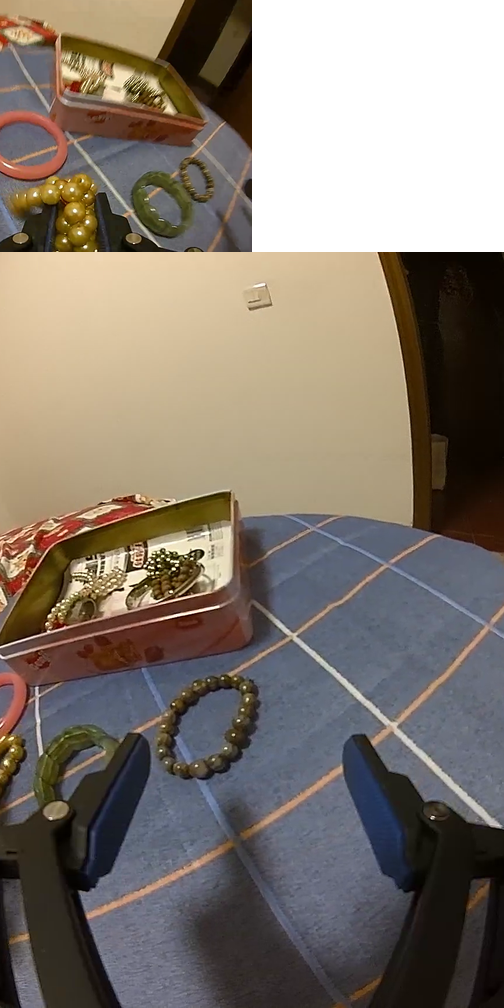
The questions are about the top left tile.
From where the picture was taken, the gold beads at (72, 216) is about 3 in away.
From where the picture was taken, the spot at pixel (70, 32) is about 50 in away.
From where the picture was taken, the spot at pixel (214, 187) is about 10 in away.
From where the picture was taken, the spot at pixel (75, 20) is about 48 in away.
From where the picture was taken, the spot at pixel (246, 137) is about 52 in away.
